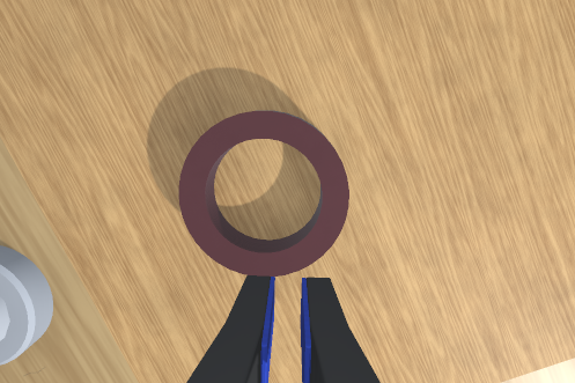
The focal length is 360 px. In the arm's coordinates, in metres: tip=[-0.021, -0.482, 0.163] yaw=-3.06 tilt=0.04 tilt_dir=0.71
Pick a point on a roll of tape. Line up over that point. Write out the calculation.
Roll of tape: at (243, 245)
Where the gripper would land: (296, 198)
Offset right in the picture: about -0.035 m
Offset up in the picture: about -0.029 m
Picture right, in the arm's axes = (cos(yaw), sin(yaw)) = (cos(-3.06), sin(-3.06)) = (-0.997, -0.082)
Picture up, in the arm's axes = (-sin(yaw), cos(yaw)) = (0.082, -0.997)
Move = offset right * picture right + offset up * picture up = -0.035 * (-0.997, -0.082) + (-0.029) * (0.082, -0.997) = (0.033, 0.032) m
Goal = tip + move = (-0.021, -0.482) + (0.033, 0.032) = (0.012, -0.450) m
Length of the move = sqrt(0.033^2 + 0.032^2) = 0.046 m
Lined up already (within 0.02 m)? 0.046 >= 0.02, so no
